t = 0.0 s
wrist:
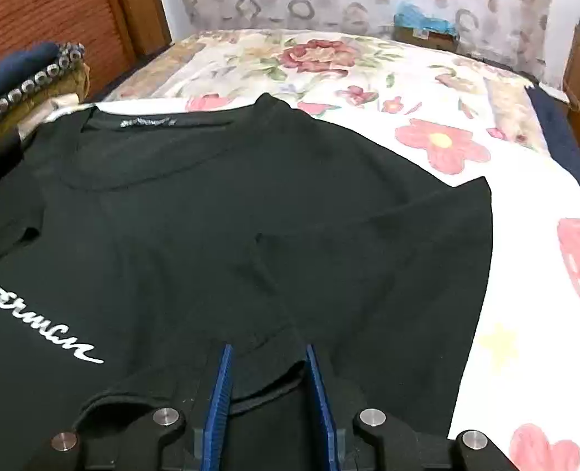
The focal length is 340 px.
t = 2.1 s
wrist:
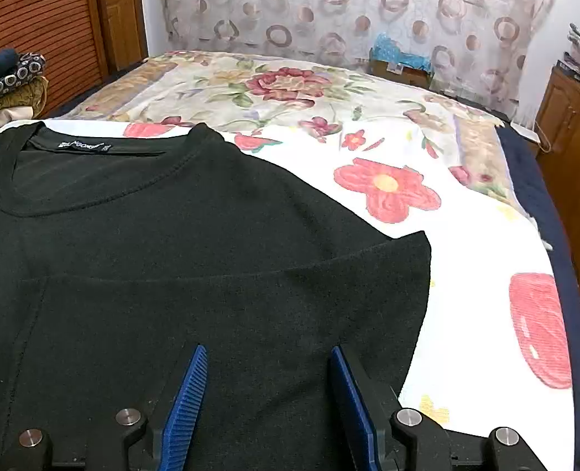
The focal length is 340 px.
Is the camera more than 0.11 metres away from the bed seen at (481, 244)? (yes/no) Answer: Yes.
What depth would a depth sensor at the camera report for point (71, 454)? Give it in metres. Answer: 0.057 metres.
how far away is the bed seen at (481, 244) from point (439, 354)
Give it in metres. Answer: 0.075 metres.
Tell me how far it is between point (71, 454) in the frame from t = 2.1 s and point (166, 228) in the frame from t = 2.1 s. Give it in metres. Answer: 0.120 metres.
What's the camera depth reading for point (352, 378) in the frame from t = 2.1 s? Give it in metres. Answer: 0.096 metres.
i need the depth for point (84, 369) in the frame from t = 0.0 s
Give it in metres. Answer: 0.117 metres.
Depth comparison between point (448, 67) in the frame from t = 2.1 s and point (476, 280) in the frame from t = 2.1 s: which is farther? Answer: Point (448, 67) in the frame from t = 2.1 s.
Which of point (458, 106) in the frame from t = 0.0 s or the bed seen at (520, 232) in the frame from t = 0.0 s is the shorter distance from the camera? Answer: The bed seen at (520, 232) in the frame from t = 0.0 s.
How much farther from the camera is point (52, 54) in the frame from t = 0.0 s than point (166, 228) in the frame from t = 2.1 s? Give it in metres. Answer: 0.116 metres.
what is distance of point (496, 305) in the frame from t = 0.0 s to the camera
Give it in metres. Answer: 0.136 metres.
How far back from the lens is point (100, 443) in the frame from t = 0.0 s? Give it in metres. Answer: 0.058 metres.
